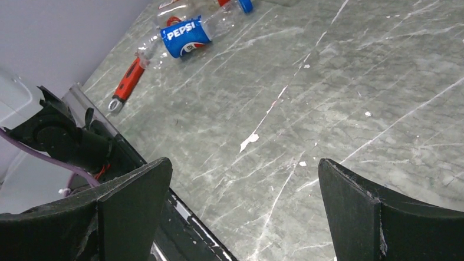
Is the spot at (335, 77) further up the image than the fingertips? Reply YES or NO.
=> YES.
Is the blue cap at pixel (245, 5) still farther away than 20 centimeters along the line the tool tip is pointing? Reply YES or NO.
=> YES.
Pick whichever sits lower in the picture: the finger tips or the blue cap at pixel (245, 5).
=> The finger tips.
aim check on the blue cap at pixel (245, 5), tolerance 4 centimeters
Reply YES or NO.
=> NO.
